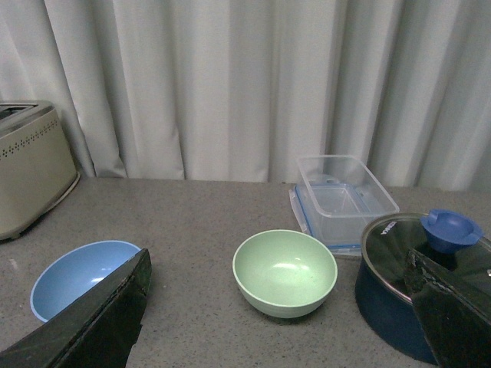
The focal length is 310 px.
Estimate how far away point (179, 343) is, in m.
0.360
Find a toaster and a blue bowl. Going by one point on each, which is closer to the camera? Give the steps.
Toaster: at (38, 172), depth ≈ 55.7 cm
Blue bowl: at (77, 271), depth ≈ 42.1 cm
Depths: 42.1 < 55.7
Closer: blue bowl
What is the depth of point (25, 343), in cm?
6.5
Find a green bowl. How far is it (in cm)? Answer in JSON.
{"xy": [285, 270], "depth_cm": 44.5}
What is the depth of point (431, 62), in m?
0.546
